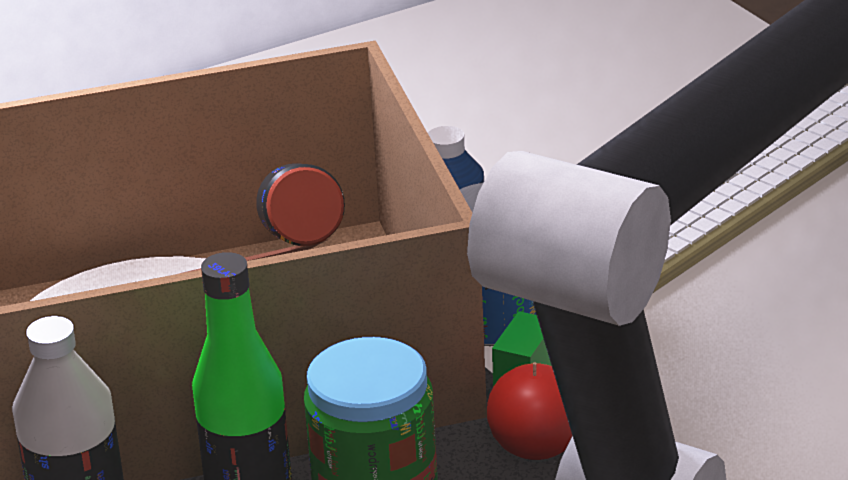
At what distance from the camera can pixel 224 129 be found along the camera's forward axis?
186.0 centimetres

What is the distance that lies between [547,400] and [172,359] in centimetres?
26.7

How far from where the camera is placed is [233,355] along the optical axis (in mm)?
1495

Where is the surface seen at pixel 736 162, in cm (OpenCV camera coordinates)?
(18.4, -4.6, 134.5)

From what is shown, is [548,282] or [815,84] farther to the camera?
[815,84]

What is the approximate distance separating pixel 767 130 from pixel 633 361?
17.2cm

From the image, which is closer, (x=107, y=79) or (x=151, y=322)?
(x=151, y=322)

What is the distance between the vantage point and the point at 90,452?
4.955ft

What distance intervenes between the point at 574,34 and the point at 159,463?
29.90 inches

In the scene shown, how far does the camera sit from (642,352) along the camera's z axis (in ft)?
4.30

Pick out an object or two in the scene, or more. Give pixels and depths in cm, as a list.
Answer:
- jar (300, 204): 171.0 cm

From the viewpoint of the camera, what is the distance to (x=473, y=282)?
5.391 ft

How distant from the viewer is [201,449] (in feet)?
5.06

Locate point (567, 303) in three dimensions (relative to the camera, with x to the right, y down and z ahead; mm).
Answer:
(77, 34, 1233)

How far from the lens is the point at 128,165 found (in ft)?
6.08

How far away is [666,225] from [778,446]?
0.45 meters

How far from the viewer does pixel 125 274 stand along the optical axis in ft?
6.10
